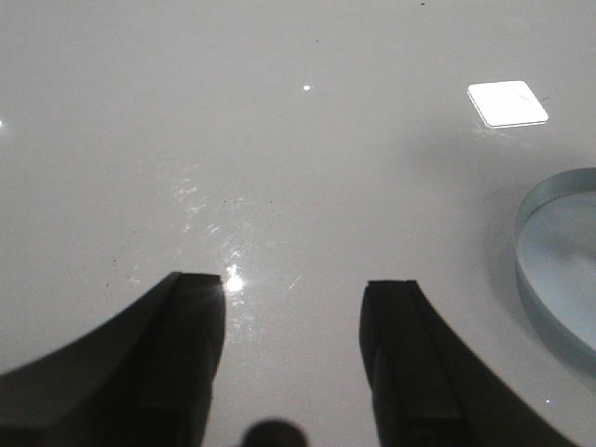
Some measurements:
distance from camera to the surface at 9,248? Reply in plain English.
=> It's about 36.6 centimetres away.
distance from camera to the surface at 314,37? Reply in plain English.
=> It's about 55.8 centimetres away.
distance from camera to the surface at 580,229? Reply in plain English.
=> It's about 36.7 centimetres away.
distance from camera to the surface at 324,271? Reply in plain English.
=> It's about 34.8 centimetres away.
